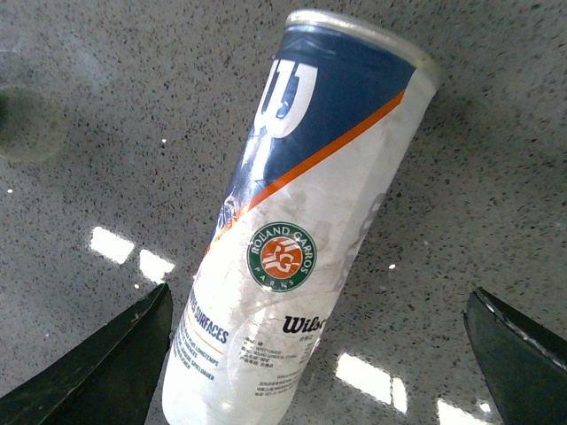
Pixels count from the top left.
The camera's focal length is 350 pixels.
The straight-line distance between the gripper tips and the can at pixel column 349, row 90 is 7.6cm.
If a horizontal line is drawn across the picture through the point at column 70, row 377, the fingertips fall above it.
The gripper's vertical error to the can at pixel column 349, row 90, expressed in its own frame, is 4.5cm up.
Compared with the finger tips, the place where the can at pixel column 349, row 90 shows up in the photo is higher.
